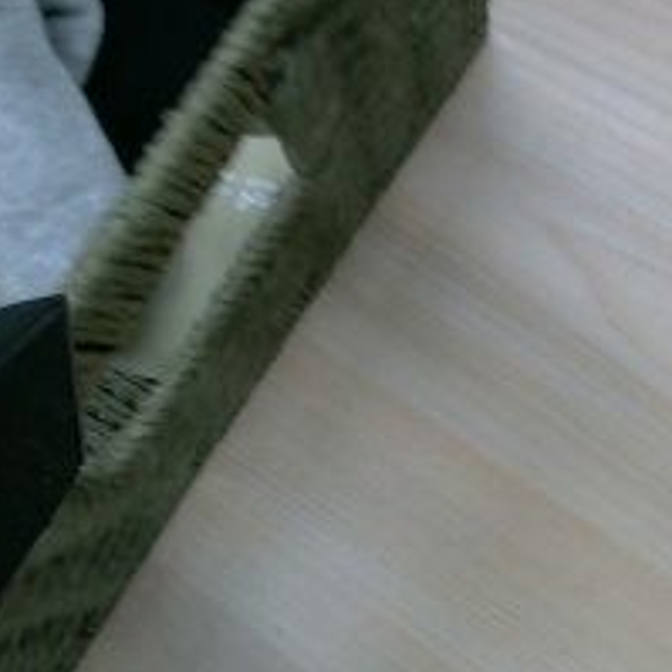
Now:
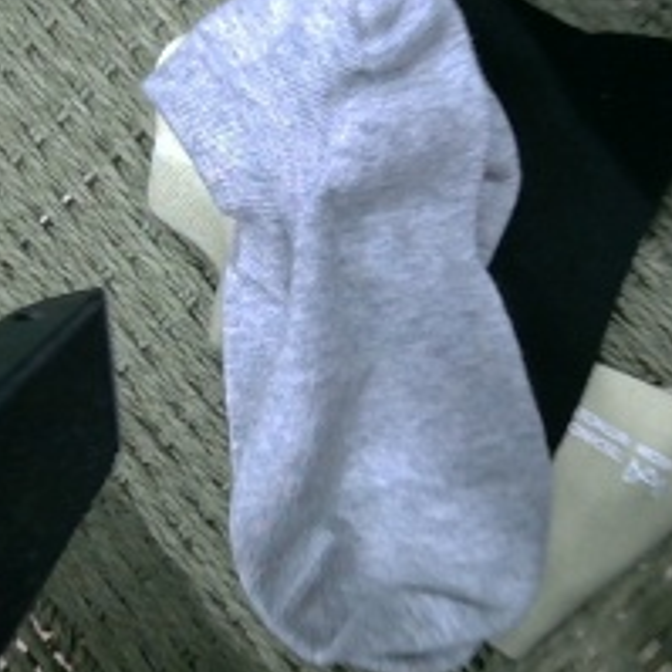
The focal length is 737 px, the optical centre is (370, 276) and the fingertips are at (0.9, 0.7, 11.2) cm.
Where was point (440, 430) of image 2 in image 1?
[25, 168]
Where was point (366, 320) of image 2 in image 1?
out of view
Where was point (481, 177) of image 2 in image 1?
out of view
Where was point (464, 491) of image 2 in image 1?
[52, 208]
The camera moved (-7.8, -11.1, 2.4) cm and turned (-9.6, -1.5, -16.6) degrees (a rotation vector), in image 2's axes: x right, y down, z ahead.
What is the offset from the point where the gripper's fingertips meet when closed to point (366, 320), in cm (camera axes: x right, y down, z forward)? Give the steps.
In image 1: out of view, so can't triangulate
Depth by eye ≈ 16.4 cm
Right of the camera = (x - centre x) × depth / focal length = (366 - 370) × 16.4 / 737 = -0.1 cm
Down from the camera = (y - centre y) × depth / focal length = (320 - 276) × 16.4 / 737 = 1.0 cm
Offset = (right, down, depth) - fingertips = (-0.1, 1.0, 16.4) - (0.9, 0.7, 11.2) = (-1.0, 0.3, 5.2) cm
Would closing now pinch that exact spot? no
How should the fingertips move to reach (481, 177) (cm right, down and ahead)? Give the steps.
In image 1: out of view, so can't triangulate
Depth by eye ≈ 17.6 cm
Right of the camera = (x - centre x) × depth / focal length = (481 - 370) × 17.6 / 737 = 2.7 cm
Down from the camera = (y - centre y) × depth / focal length = (177 - 276) × 17.6 / 737 = -2.4 cm
Offset = (right, down, depth) - fingertips = (2.7, -2.4, 17.6) - (0.9, 0.7, 11.2) = (1.8, -3.1, 6.4) cm
Would closing now pinch that exact spot? no
